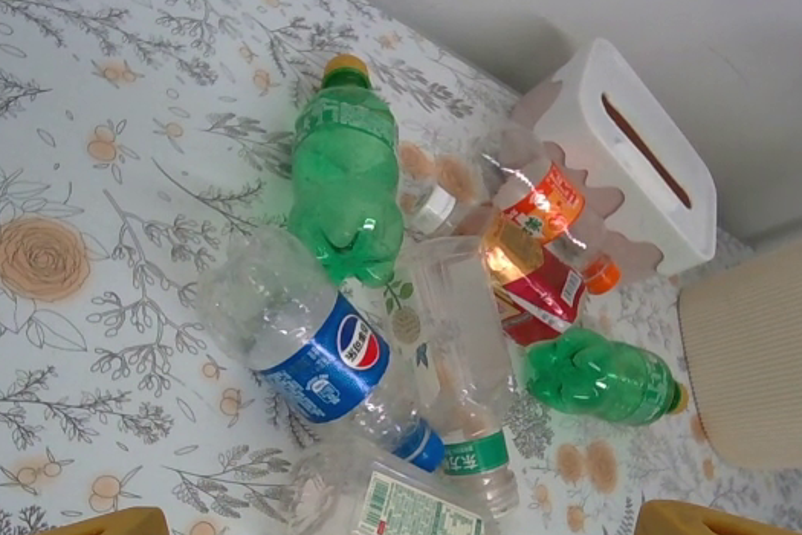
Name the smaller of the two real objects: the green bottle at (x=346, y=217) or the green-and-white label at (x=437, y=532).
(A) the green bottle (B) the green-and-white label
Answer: B
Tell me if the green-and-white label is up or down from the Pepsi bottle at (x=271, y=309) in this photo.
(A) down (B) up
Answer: A
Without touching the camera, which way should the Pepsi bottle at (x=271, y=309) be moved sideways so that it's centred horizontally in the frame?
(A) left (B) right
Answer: B
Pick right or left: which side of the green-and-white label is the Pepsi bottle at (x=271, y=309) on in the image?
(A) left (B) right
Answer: A
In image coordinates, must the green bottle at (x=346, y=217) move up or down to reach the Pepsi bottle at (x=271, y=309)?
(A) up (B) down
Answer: B
